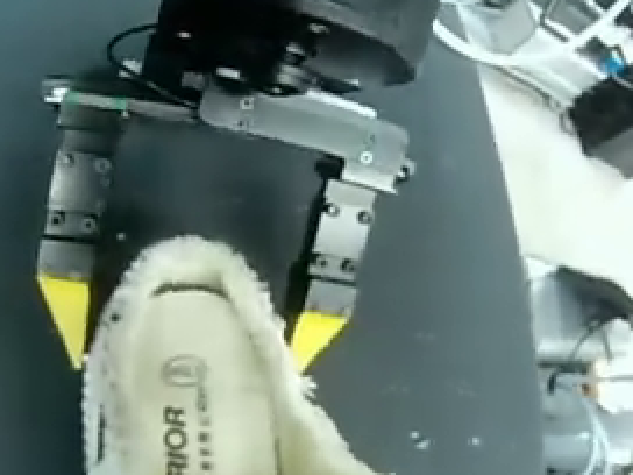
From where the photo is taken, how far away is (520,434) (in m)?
0.270

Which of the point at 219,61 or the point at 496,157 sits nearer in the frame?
the point at 219,61

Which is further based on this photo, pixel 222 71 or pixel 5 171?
pixel 5 171

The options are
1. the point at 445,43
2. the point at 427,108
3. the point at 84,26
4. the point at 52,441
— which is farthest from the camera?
the point at 445,43

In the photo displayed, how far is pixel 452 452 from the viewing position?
242 millimetres

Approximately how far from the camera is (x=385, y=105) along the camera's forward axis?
1.071ft

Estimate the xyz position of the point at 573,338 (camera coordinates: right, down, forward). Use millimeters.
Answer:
(555, 187, 944)

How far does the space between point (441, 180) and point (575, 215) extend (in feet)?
5.469

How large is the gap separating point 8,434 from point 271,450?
4.28 inches

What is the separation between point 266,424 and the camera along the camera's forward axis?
177 millimetres

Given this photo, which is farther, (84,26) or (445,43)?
(445,43)

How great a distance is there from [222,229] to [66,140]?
0.321 ft

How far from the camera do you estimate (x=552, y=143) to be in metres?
1.852

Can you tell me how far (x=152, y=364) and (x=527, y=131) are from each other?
6.226ft

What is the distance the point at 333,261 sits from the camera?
0.622ft

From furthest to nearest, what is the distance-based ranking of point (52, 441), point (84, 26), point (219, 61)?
point (84, 26) → point (52, 441) → point (219, 61)

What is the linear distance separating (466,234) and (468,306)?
0.051 m

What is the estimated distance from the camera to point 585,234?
1.704m

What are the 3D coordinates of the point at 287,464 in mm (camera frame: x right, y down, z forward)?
(-11, 82, 164)

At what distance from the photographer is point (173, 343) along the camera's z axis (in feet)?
0.578

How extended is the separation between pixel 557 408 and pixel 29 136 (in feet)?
3.467

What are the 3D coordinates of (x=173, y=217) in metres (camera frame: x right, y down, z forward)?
(-0.067, -0.011, 0.227)

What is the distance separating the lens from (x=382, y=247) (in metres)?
0.274
